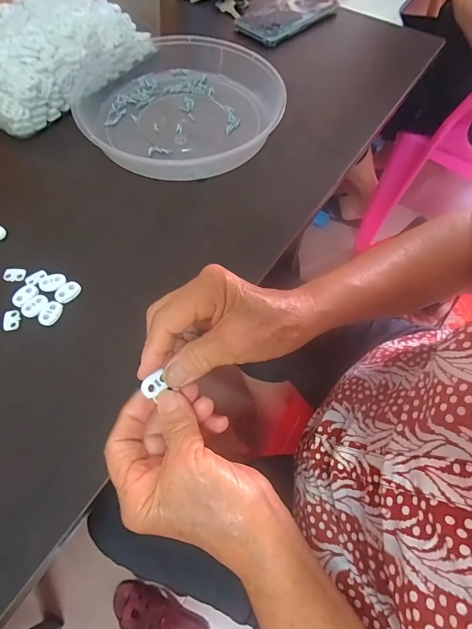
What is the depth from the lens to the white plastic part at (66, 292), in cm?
32.5
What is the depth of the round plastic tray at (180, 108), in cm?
43.7
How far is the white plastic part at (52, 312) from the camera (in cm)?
31.5
